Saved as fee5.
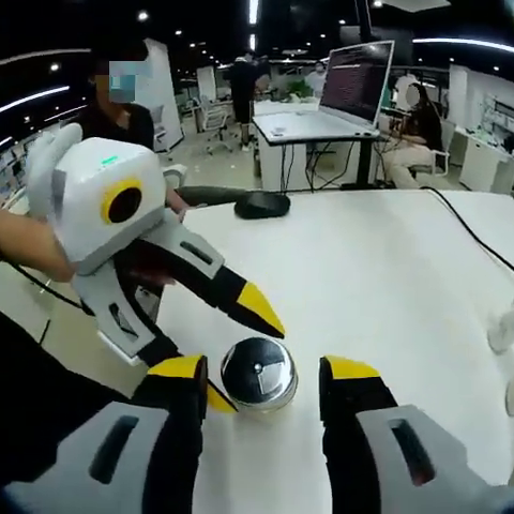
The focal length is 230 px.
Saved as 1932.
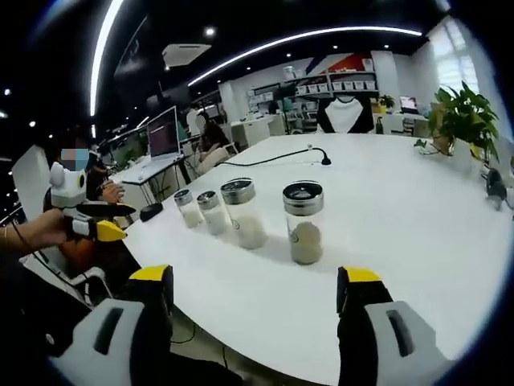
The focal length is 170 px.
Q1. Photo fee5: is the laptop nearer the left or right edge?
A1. right

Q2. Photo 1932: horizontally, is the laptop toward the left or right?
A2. left

